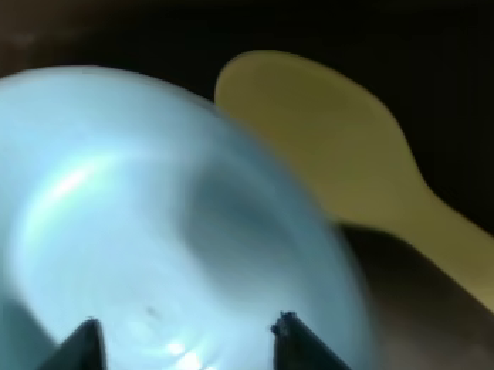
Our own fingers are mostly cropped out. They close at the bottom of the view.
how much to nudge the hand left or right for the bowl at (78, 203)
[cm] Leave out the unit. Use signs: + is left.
+2.9
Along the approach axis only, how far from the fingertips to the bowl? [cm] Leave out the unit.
4.7
